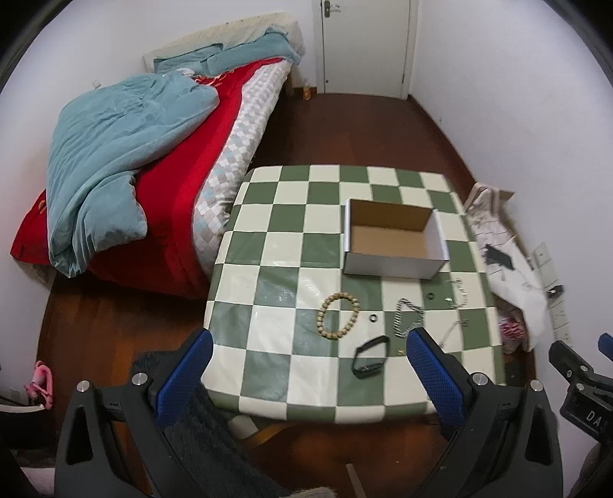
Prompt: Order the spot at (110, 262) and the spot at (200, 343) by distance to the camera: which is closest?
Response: spot at (200, 343)

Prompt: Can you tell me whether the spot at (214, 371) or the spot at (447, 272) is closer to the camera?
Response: spot at (214, 371)

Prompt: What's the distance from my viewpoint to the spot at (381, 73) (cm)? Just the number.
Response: 168

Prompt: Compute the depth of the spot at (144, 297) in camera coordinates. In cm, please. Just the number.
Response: 90

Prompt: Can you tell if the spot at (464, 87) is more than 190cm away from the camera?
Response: No

